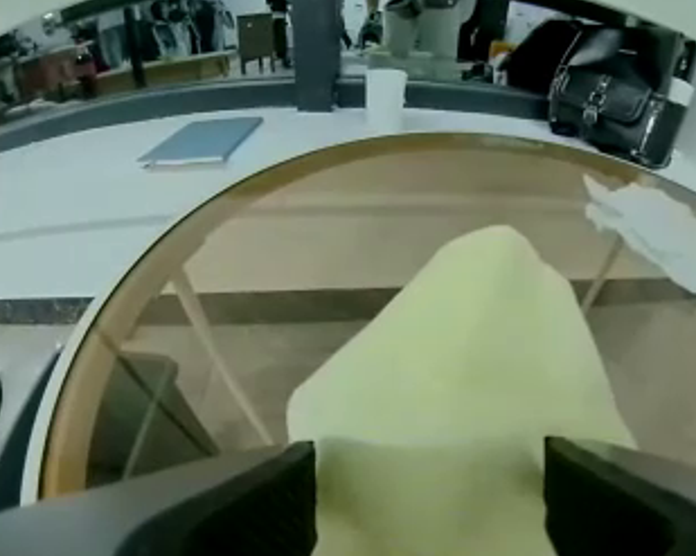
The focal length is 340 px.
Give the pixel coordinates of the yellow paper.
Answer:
(447, 381)

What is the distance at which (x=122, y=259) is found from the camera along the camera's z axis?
0.667 metres

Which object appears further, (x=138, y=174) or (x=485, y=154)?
(x=138, y=174)

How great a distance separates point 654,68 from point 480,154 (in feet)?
1.633

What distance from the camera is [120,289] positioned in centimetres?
19.7

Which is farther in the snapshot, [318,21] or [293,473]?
[318,21]

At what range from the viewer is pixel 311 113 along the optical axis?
691 millimetres

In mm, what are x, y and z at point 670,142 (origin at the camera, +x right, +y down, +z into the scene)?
(619, -281, 455)

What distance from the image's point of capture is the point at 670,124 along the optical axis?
0.434 meters

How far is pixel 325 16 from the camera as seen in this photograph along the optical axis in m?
0.576

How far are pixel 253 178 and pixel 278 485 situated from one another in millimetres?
269

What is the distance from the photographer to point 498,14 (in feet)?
9.744

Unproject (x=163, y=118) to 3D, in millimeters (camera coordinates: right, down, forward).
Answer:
(-449, -369, 756)

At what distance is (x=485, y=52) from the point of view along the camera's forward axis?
3.208 m

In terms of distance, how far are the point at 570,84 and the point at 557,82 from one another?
0.035 metres

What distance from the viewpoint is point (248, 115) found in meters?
0.700

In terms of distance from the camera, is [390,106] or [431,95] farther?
[431,95]

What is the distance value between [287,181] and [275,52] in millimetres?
4829
